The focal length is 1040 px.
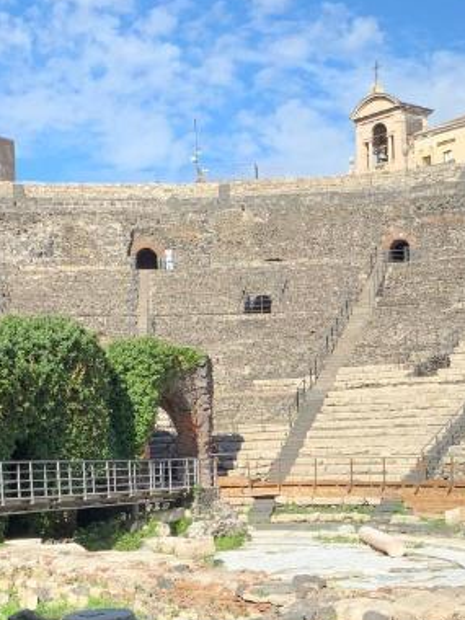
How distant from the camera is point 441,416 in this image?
91.9ft

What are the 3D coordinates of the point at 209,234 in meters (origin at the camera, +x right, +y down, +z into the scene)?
(-0.80, -2.76, 40.05)

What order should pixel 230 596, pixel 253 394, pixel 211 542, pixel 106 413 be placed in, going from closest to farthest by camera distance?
pixel 230 596 → pixel 211 542 → pixel 106 413 → pixel 253 394

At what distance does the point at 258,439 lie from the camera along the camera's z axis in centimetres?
3048

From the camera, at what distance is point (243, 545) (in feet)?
66.5

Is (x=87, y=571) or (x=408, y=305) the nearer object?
(x=87, y=571)

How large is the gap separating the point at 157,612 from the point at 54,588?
2.18m

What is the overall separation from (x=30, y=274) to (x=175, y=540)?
66.0 feet

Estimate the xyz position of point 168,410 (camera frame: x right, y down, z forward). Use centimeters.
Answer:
(-170, 271, 2811)

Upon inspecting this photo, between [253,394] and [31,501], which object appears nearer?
[31,501]

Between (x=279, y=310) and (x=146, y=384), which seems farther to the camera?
(x=279, y=310)

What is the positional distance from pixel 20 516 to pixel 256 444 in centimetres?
1104

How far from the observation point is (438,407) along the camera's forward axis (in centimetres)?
2868

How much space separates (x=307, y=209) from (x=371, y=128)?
62.1 feet

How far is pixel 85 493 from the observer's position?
69.8 ft

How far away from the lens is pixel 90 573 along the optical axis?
1415 centimetres

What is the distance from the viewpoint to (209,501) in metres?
25.0

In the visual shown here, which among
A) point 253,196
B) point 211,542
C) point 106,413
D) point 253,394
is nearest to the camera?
point 211,542

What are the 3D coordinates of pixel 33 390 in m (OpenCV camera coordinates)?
(-3.93, 1.65, 21.20)

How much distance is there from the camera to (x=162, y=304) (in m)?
37.1

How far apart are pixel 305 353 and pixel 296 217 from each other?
7.66 metres

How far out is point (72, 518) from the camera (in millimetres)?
21746

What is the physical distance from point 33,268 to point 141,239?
4367mm
